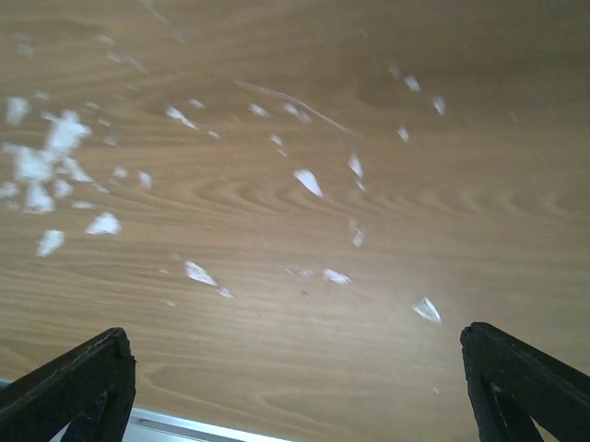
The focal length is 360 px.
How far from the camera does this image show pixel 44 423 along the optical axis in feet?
0.21

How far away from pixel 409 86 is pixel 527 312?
0.533ft

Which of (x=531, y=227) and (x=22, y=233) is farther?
(x=22, y=233)

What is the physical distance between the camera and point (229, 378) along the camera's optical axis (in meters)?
0.30

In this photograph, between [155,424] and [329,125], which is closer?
[329,125]

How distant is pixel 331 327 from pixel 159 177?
177mm

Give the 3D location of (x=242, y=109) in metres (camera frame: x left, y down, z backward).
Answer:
(0.038, -0.081, -0.259)

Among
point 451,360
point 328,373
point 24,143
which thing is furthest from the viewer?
point 24,143

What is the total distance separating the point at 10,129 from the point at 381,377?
14.92 inches

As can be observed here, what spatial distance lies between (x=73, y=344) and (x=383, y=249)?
0.995 ft

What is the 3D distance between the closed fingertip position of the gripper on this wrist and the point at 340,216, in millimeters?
162

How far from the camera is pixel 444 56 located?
0.22 metres

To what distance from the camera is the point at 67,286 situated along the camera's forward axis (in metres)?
0.33

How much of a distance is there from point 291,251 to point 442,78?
5.95 inches

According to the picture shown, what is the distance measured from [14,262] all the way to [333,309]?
31.1 centimetres

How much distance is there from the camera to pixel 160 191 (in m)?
0.29

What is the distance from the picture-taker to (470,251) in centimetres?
23.1

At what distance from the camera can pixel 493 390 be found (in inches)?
3.22

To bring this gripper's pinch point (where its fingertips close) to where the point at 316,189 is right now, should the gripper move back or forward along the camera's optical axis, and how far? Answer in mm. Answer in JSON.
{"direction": "forward", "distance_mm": 157}

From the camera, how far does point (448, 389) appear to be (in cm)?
24.9

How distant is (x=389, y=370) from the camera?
0.26 metres

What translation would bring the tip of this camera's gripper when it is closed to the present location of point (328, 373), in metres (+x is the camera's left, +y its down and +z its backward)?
(-0.024, 0.081, -0.176)

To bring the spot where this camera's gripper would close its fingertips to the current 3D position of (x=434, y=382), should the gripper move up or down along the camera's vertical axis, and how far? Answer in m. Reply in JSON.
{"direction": "down", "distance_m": 0.079}

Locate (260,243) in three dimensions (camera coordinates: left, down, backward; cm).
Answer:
(2.7, 1.6, -27.1)

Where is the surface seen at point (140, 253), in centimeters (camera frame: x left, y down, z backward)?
(13.1, 2.6, -30.2)

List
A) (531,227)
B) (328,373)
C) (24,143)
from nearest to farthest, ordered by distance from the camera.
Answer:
(531,227), (328,373), (24,143)

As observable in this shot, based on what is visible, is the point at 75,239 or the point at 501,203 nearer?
the point at 501,203
